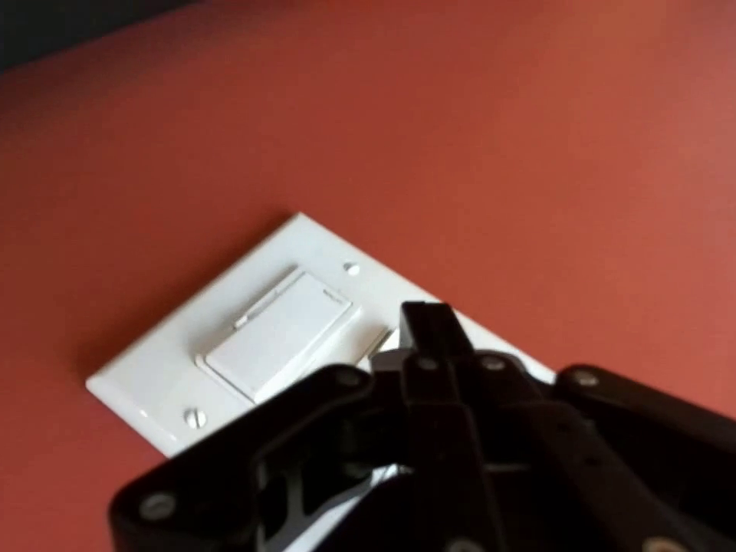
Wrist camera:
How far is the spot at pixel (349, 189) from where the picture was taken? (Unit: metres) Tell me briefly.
0.277 m or so.
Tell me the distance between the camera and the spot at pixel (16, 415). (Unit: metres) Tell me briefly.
The camera is 0.191 m from the spot at pixel (16, 415).
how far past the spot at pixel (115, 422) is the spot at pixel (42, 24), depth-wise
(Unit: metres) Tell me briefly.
The gap is 0.069 m.
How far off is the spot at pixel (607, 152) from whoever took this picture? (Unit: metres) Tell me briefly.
Its depth is about 0.325 m.
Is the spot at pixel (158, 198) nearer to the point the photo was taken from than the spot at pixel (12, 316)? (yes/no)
No
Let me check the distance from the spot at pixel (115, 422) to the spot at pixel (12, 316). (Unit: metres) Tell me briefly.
I get 0.063 m.
